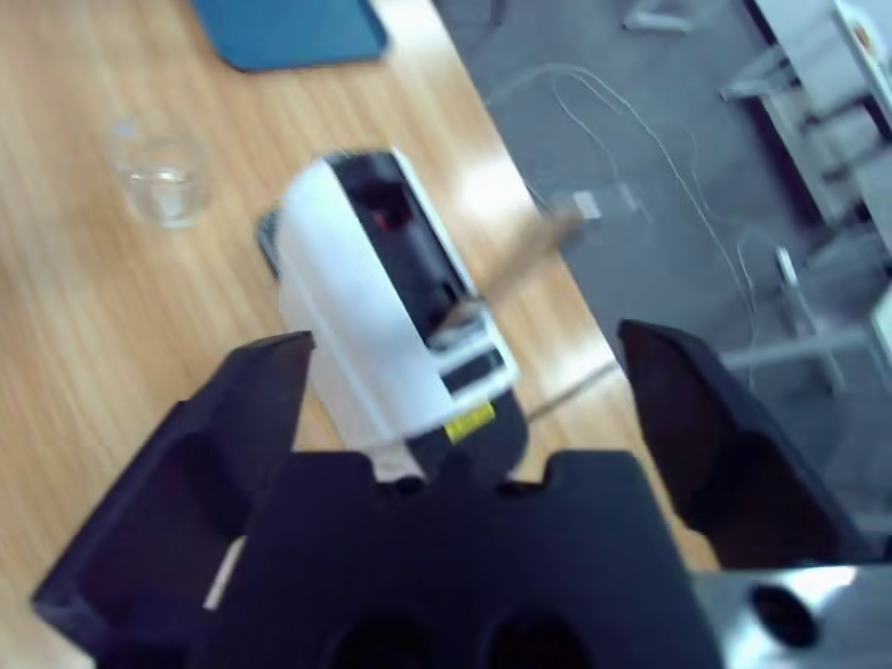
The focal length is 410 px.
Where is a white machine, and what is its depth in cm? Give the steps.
Location: (372, 275)
Edge pixels: (307, 169), (441, 426)
Span in pixels = √((441 - 307)² + (426 - 169)²) = 290 px
Actual span ≈ 18.8 cm
Depth = focal length · actual span / span in pixels = 410 · 18.8 / 290 = 26.6 cm
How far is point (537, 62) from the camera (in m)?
1.93
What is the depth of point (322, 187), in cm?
26.7
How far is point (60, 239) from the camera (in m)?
0.37
